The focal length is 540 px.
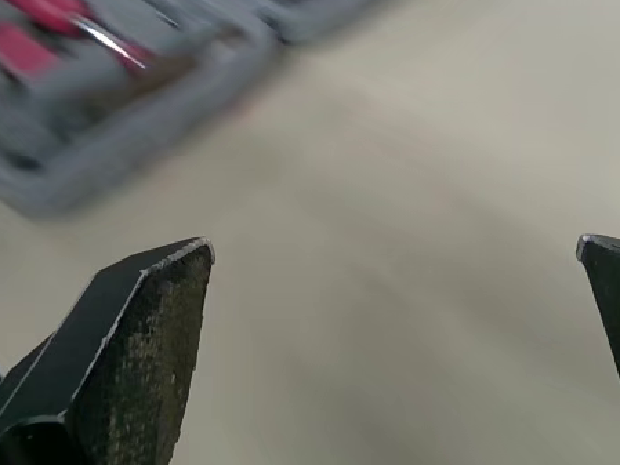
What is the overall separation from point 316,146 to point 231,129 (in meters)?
0.035

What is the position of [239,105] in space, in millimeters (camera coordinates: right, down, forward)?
(-28, -50, 215)

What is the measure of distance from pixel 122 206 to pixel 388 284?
9.7 cm

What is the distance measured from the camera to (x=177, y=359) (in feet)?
0.268

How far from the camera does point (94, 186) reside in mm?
192

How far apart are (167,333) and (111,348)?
0.016 m

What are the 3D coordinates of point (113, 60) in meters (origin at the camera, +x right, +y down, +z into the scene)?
(-0.079, -0.070, 0.222)

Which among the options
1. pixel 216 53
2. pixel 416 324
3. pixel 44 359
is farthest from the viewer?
pixel 216 53

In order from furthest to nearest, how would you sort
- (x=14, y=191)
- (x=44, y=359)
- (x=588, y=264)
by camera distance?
1. (x=14, y=191)
2. (x=588, y=264)
3. (x=44, y=359)

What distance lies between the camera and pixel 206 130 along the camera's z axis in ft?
0.683

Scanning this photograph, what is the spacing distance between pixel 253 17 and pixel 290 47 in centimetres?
2.0

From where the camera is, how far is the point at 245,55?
214mm

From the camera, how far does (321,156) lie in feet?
0.641

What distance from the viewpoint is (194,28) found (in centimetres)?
22.9

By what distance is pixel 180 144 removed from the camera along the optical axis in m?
0.205

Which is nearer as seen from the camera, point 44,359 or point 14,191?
point 44,359

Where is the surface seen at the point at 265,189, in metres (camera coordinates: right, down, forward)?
(-0.015, -0.015, 0.188)

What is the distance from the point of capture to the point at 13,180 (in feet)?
0.595

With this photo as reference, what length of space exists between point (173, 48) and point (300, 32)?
0.174ft

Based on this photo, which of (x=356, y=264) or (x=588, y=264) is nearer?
(x=588, y=264)

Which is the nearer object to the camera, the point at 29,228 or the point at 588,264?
the point at 588,264

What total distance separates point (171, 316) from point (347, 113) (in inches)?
5.64

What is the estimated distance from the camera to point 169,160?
0.657 feet
